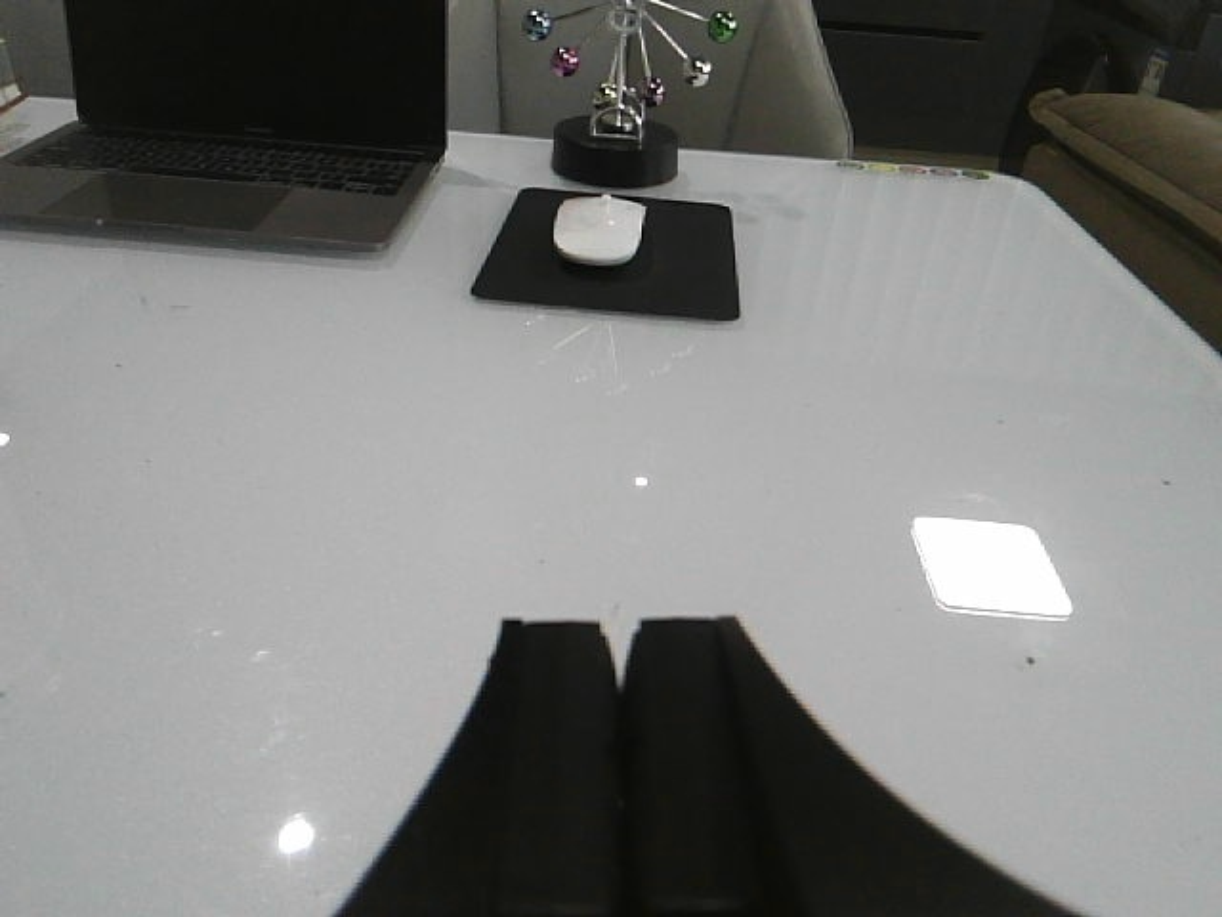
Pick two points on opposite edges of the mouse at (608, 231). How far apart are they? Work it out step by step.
Real size ≈ 5.7 cm
Edges: (554, 221), (639, 238)
Size in pixels = √((639 - 554)² + (238 - 221)²) = 87 px
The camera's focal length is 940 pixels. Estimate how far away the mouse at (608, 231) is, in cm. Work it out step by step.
Depth = focal length × real size / size in pixels = 940 × 5.7 / 87 = 61.6 cm
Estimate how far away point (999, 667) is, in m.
0.336
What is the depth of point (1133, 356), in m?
0.554
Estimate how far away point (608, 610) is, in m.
0.347
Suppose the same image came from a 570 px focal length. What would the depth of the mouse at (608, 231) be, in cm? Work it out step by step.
Depth = focal length × real size / size in pixels = 570 × 5.7 / 87 = 37.3 cm
